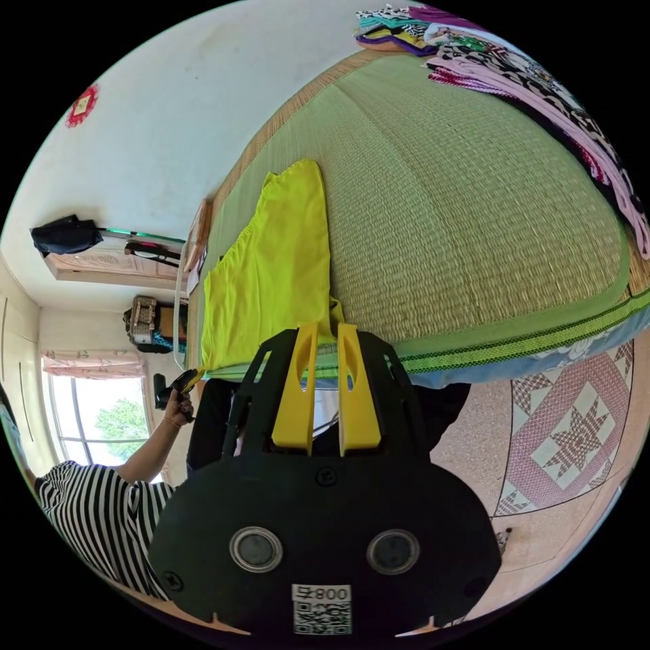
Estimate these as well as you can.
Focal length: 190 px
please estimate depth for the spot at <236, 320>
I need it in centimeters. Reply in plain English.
The z-distance from the camera to the spot at <236, 320> is 41.9 centimeters.
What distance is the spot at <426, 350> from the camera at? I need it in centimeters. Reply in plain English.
Measured from the camera, the spot at <426, 350> is 14.4 centimeters away.
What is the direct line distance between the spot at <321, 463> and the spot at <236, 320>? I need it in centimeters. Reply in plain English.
Straight-line distance, the spot at <321, 463> to the spot at <236, 320>: 43.1 centimeters.
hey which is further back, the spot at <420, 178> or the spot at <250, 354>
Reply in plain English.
Depth comparison of the spot at <420, 178> and the spot at <250, 354>: the farther is the spot at <250, 354>.
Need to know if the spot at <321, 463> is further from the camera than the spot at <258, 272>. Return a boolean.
False
